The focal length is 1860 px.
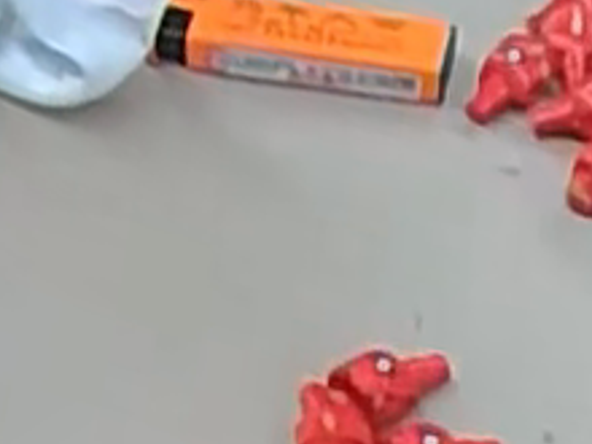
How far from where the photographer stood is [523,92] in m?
0.468

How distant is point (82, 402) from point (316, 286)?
61 millimetres

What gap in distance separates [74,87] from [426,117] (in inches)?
3.50

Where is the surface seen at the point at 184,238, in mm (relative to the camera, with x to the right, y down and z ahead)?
(-27, 4, 451)

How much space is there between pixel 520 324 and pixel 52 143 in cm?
13.1

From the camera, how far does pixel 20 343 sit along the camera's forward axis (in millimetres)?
439

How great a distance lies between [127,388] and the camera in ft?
1.396

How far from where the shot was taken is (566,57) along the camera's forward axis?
18.74 inches

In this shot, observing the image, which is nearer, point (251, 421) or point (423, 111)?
point (251, 421)

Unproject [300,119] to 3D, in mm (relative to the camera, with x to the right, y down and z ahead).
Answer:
(1, -26, 474)

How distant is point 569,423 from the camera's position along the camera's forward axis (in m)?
0.407

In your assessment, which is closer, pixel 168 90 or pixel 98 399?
pixel 98 399

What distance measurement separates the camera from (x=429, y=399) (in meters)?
0.404

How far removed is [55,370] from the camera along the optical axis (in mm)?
433

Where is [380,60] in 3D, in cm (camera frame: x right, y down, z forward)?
(2.1, -4.1, 46.9)

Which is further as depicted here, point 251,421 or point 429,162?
point 429,162

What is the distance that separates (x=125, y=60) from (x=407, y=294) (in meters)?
0.093

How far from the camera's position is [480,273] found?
43.6 cm

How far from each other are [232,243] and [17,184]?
0.060 m

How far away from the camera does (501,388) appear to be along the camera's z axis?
412 mm

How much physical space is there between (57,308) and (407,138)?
0.098 meters
